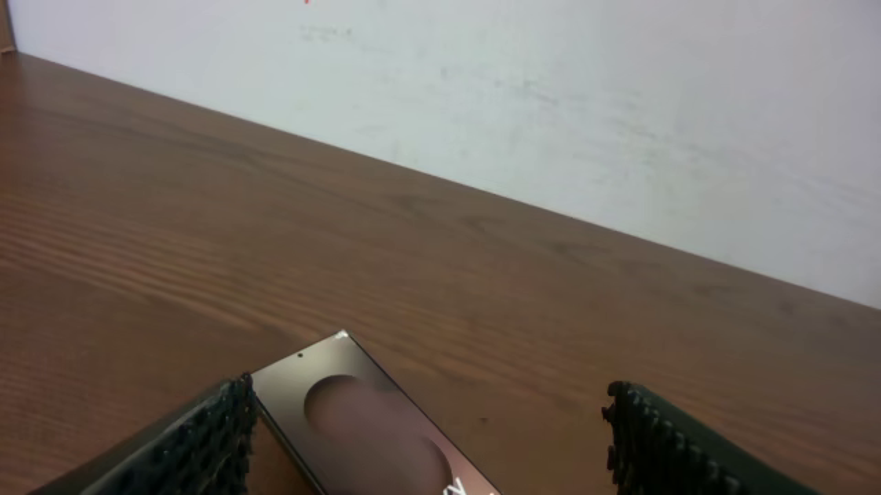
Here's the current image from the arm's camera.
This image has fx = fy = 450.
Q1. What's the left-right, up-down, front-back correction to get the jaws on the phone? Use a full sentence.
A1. Expressed in the hand's own frame, the displacement to the phone is 4.4 centimetres to the left, 13.7 centimetres down and 10.5 centimetres forward.

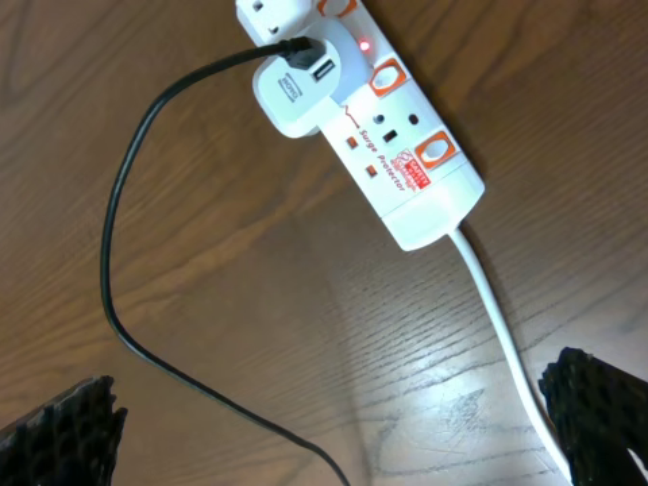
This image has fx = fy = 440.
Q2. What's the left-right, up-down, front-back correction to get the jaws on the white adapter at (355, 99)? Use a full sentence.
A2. Expressed in the hand's own frame, the displacement to the white adapter at (355, 99) is 2.5 centimetres to the right, 3.7 centimetres up and 21.9 centimetres forward.

